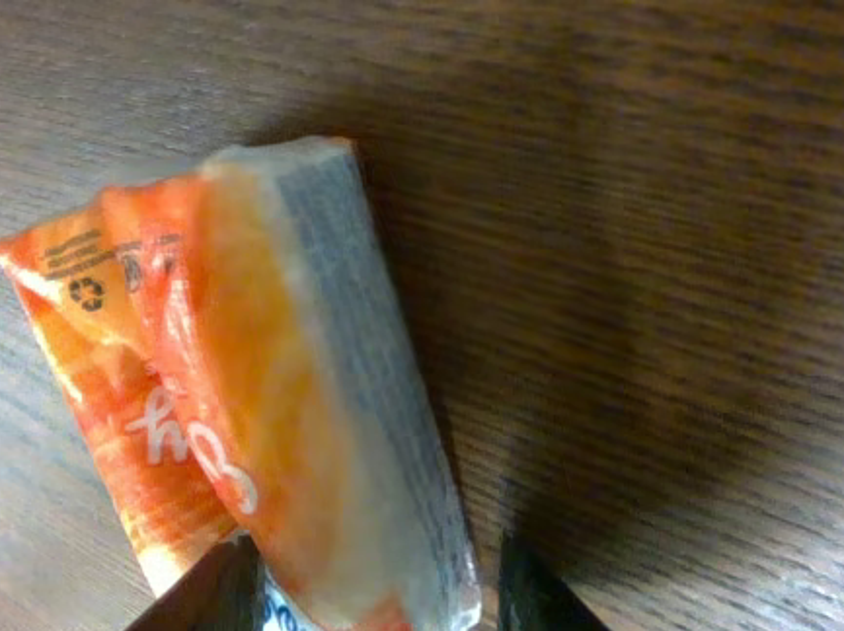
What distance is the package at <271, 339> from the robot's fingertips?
Approximately 45 mm
